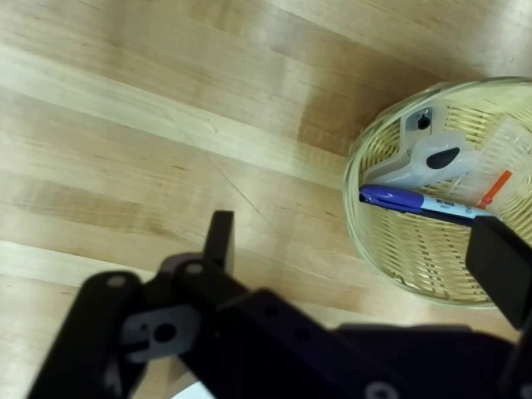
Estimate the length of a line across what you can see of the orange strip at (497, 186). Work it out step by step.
True size ~ 3.7 cm
Edge pixels: (480, 208), (510, 172)
Size in the image = sqrt((510 - 480)**2 + (208 - 172)**2) = 47 px
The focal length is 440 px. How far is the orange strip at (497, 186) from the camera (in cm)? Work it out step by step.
Distance from the camera = focal length * true size / size in the image = 440 * 3.7 / 47 = 34.6 cm
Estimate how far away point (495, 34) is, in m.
0.316
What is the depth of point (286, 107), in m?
0.305
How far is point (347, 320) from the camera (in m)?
0.395
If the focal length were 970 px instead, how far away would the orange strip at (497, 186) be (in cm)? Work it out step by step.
Distance from the camera = focal length * true size / size in the image = 970 * 3.7 / 47 = 76.4 cm
